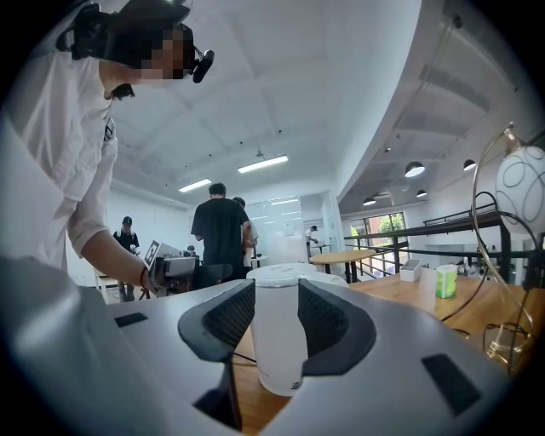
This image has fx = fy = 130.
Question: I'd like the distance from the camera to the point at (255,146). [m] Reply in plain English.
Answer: Maybe 3.24 meters.

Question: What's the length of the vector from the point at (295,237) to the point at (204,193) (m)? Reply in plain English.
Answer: About 3.88 meters, straight-line.

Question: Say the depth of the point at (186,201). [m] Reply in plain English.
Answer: About 4.64 meters.

